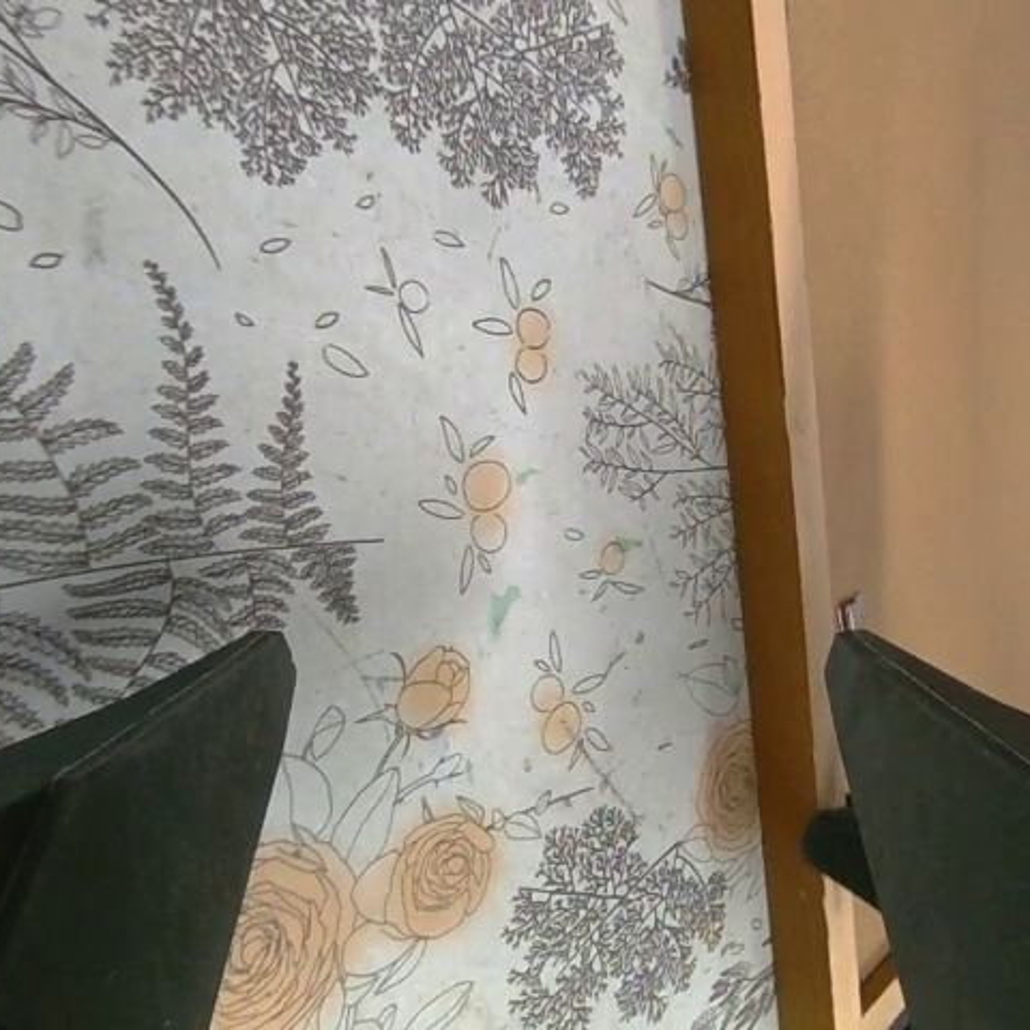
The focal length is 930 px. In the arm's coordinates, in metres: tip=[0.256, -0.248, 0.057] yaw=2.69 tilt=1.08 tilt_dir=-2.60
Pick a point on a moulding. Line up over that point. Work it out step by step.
Moulding: pixel (747, 430)
Spot straight below the gripper: (395, 612)
Error right in the picture ~ 0.107 m
Error up in the picture ~ 0.041 m
Picture right, in the arm's axes = (cos(yaw), sin(yaw)) = (cos(2.69), sin(2.69)) = (-0.900, 0.436)
Picture up, in the arm's axes = (-sin(yaw), cos(yaw)) = (-0.436, -0.900)
Move = error right * picture right + error up * picture up = 0.107 * (-0.900, 0.436) + 0.041 * (-0.436, -0.900) = (-0.114, 0.010) m
New position = tip + move = (0.256, -0.248) + (-0.114, 0.010) = (0.142, -0.238) m
Distance to move = sqrt((-0.114)**2 + 0.010**2) = 0.114 m
Lined up already (within 0.02 m)? 0.114 >= 0.02, so no
